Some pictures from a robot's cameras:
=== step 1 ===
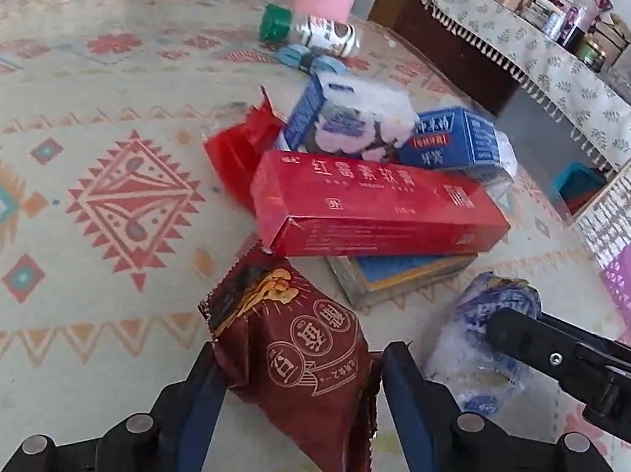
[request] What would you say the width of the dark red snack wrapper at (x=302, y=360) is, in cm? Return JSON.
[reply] {"value_cm": 4.1}
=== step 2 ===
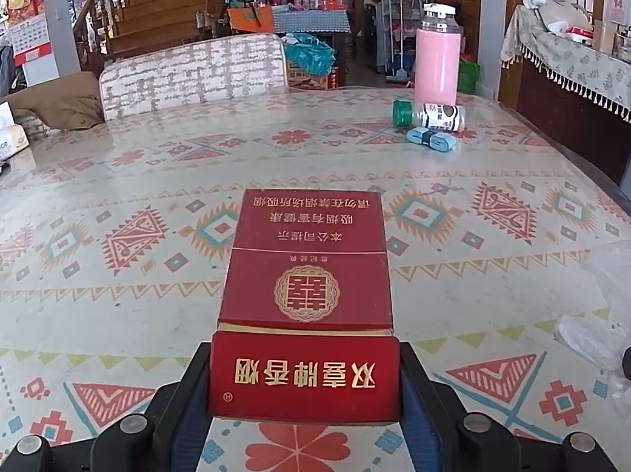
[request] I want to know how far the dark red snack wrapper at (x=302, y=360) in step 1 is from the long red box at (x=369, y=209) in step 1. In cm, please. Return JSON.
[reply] {"value_cm": 7.4}
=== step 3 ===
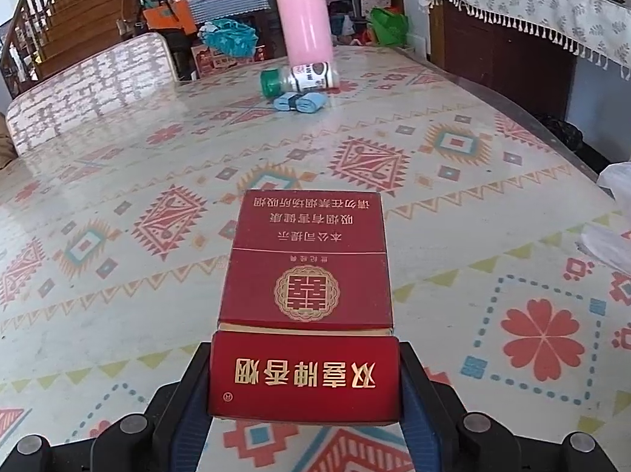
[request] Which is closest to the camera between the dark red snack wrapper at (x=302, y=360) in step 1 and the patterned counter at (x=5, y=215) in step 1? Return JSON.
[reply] {"value": "dark red snack wrapper"}
